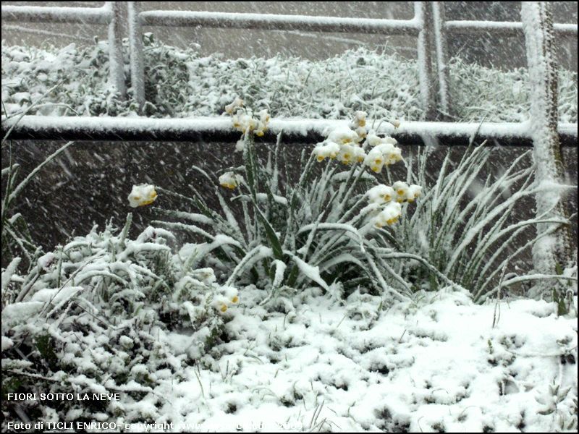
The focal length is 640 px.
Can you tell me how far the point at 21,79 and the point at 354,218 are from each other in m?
2.35

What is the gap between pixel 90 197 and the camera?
3.34 meters

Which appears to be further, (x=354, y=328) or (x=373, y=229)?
(x=373, y=229)

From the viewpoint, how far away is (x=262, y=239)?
275 cm

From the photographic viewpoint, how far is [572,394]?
187 cm

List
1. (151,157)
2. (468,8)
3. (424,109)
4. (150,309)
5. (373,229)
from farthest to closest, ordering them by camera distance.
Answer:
1. (468,8)
2. (424,109)
3. (151,157)
4. (373,229)
5. (150,309)

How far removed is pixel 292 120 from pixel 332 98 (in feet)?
2.53

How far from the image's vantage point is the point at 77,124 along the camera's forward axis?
3250 mm

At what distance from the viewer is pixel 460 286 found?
2.63 m

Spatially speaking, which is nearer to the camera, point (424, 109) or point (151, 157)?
point (151, 157)

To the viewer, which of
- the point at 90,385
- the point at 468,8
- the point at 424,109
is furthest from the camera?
the point at 468,8

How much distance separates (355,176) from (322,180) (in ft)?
0.51

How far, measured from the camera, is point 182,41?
19.7 feet

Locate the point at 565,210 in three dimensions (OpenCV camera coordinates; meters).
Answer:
(1.41, -0.04, 3.25)

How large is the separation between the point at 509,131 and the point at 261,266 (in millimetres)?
1667

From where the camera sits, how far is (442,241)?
9.16ft

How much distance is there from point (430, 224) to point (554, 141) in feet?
3.28

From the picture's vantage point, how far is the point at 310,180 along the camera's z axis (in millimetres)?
3562

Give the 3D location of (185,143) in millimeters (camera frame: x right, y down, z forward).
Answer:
(-560, -396, 3432)

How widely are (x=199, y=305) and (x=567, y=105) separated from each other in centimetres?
326

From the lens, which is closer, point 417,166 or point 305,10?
point 417,166

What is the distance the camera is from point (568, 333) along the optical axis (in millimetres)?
2086

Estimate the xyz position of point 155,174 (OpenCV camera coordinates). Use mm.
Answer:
(-719, -227, 3404)
